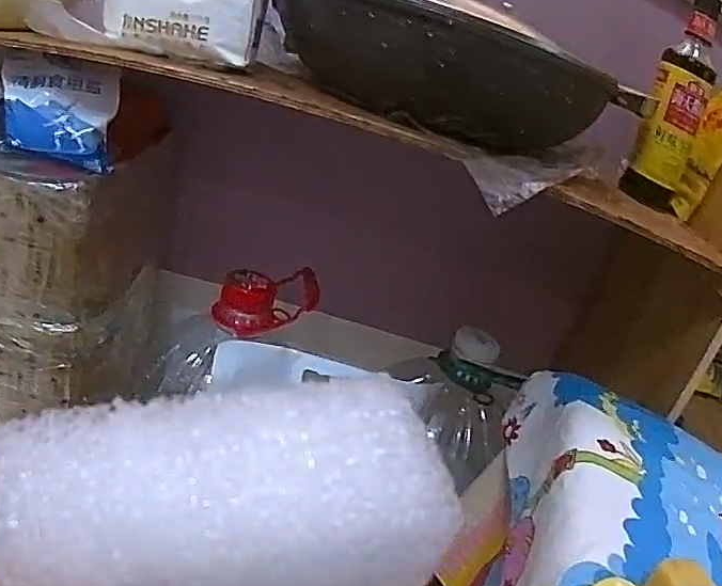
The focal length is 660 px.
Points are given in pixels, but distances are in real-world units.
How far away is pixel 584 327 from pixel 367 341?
30.6 centimetres

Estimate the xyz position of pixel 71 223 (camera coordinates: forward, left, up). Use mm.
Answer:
(550, 255, 68)

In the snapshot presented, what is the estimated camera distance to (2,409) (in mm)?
625

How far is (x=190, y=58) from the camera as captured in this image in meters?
0.53

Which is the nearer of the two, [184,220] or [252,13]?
[252,13]

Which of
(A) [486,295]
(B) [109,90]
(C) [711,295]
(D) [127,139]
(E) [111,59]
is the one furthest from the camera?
(A) [486,295]

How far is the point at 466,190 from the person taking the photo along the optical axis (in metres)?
0.86

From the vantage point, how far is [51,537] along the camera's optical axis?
0.06 metres

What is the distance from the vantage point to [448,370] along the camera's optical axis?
2.571ft

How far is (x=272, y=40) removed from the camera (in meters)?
0.61

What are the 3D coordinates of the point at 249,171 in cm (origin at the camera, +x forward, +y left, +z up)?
(84.7, 14.1, 16.1)

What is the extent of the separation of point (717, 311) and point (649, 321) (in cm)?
12.8

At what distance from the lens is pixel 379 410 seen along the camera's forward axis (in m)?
0.08

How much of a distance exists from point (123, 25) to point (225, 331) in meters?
0.38

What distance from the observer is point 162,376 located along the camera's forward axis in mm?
816

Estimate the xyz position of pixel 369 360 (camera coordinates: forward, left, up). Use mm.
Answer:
(871, -11, -88)

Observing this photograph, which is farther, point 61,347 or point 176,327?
point 176,327

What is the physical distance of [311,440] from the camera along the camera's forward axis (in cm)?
7.7

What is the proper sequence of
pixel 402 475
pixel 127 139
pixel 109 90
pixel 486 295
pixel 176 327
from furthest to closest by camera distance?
1. pixel 486 295
2. pixel 176 327
3. pixel 127 139
4. pixel 109 90
5. pixel 402 475

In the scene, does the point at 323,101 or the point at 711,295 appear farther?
the point at 711,295

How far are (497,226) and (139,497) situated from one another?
0.85 meters

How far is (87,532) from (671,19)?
915 mm

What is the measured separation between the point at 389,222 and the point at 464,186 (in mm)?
111
